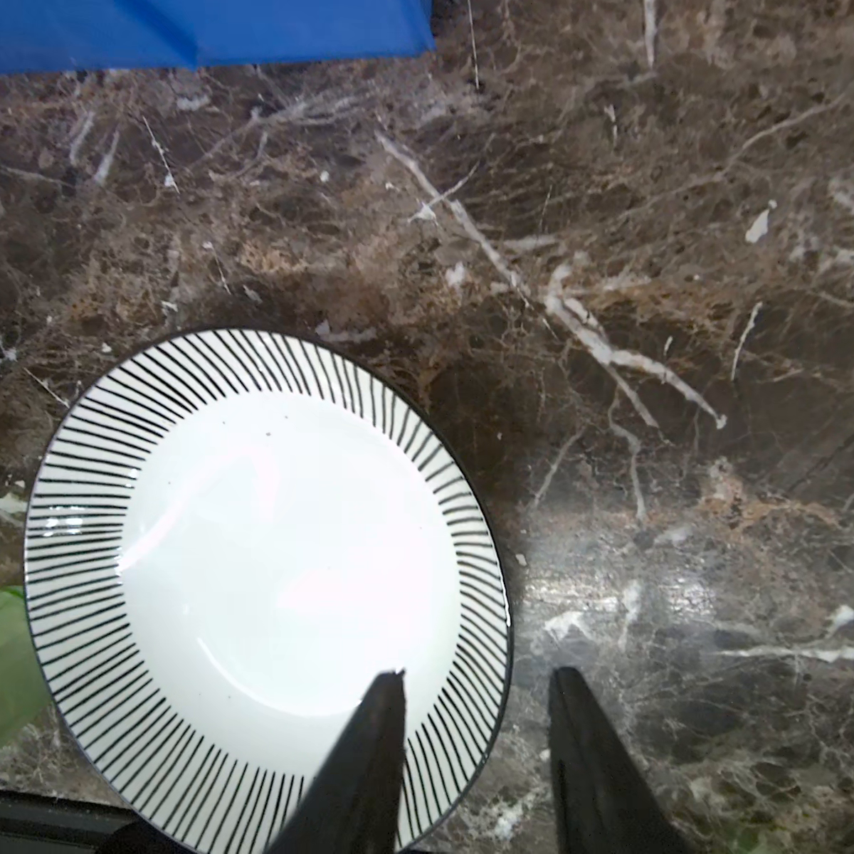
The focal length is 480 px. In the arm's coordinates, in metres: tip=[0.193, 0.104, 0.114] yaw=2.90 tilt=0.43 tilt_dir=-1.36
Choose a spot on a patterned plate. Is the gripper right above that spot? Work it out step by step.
Patterned plate: at (262, 553)
Going straight down, the gripper lands at: (523, 530)
Gap right in the picture ≈ -0.111 m
Gap up in the picture ≈ -0.012 m
Picture right, in the arm's axes = (cos(yaw), sin(yaw)) = (cos(2.90), sin(2.90)) = (-0.971, 0.239)
Picture up, in the arm's axes = (-sin(yaw), cos(yaw)) = (-0.239, -0.971)
Move = gap right * picture right + gap up * picture up = -0.111 * (-0.971, 0.239) + (-0.012) * (-0.239, -0.971) = (0.111, -0.015) m
Goal = tip + move = (0.193, 0.104) + (0.111, -0.015) = (0.304, 0.089) m
Length of the move = sqrt(0.111^2 + (-0.015)^2) = 0.112 m
Lined up (within 0.02 m)? 0.112 >= 0.02, so no
